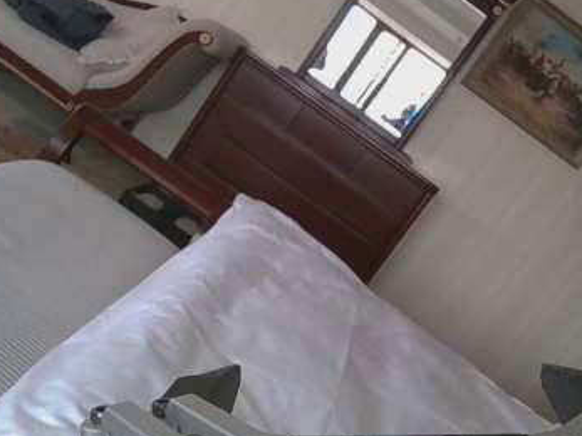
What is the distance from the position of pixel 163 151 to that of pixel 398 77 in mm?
1333

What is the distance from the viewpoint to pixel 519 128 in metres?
3.50

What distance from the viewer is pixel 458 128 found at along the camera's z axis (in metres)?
3.54

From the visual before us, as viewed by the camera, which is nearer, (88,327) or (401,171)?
(88,327)

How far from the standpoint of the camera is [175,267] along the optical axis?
1.27 m

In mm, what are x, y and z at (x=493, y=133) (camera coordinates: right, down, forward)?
(1107, -462, 3524)

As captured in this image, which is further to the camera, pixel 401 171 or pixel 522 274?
pixel 522 274

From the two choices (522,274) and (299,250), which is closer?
(299,250)

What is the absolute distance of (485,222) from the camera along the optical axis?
360.8 cm

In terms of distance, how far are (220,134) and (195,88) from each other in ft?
1.68

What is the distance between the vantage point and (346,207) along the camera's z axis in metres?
3.21

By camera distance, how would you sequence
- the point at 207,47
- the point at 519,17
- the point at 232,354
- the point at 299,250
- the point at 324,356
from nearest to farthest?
the point at 232,354 → the point at 324,356 → the point at 299,250 → the point at 207,47 → the point at 519,17

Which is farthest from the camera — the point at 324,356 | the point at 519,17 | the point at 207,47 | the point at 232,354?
the point at 519,17

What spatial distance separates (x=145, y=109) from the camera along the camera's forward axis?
10.711 ft

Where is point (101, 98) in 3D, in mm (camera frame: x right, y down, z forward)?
(-822, -524, 2993)

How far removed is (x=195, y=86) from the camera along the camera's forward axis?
355.2 cm

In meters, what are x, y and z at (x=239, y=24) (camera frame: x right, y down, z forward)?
(-0.271, -1.035, 3.590)

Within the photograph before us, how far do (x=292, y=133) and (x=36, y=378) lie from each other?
2489 millimetres

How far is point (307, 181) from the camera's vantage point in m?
3.21

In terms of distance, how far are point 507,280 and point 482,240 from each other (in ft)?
0.91

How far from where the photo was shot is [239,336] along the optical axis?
103.9 cm

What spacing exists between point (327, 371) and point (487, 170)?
2744 mm

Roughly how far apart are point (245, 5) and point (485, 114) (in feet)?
4.63
